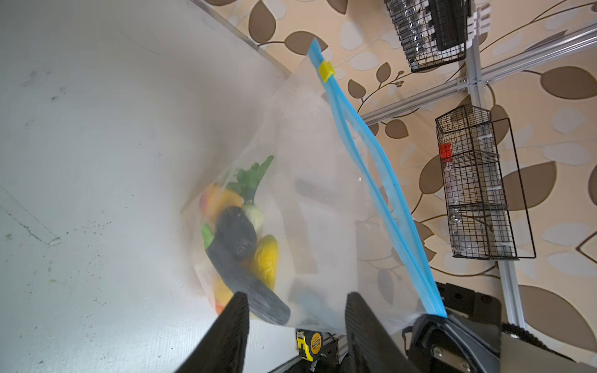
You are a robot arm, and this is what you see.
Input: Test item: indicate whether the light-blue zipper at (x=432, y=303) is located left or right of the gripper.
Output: The side of the gripper that the light-blue zipper at (x=432, y=303) is on is the right.
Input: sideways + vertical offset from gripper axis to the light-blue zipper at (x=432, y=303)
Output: Aligning the claw with the light-blue zipper at (x=432, y=303) in gripper coordinates takes 104 mm to the right and 57 mm down.
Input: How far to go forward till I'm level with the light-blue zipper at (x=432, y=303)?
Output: In the gripper's forward direction, the gap from the tips to the light-blue zipper at (x=432, y=303) measures 41 mm.
